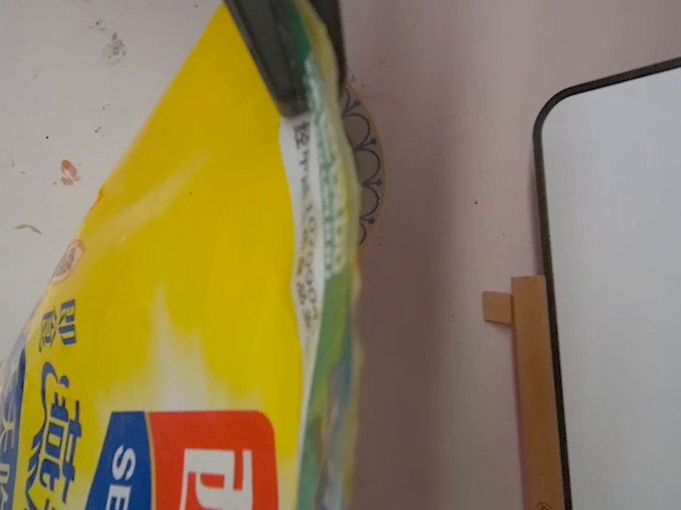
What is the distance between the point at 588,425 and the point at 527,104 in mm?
228

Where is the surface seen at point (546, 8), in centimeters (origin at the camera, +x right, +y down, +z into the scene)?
(16.6, -18.7, 46.4)

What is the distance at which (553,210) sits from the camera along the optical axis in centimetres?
36.1

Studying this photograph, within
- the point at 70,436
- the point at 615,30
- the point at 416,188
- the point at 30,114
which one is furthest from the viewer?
the point at 615,30

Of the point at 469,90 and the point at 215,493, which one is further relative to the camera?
the point at 469,90

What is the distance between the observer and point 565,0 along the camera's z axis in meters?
0.47

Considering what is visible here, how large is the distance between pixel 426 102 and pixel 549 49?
0.13 metres

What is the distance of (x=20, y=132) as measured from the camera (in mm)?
288

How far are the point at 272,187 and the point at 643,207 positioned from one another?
0.944 ft

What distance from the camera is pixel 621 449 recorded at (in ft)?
1.09

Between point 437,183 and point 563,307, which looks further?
point 437,183

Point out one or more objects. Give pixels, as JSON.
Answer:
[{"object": "half-hidden breakfast bowl", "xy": [372, 156]}]

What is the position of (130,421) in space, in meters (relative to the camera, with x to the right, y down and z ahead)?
(-0.053, 0.039, 0.137)

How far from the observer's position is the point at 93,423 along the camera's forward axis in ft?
0.48

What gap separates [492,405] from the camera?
0.40 metres

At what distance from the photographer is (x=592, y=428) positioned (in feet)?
1.12

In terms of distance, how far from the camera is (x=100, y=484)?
141 millimetres

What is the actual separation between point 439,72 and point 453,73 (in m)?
0.01
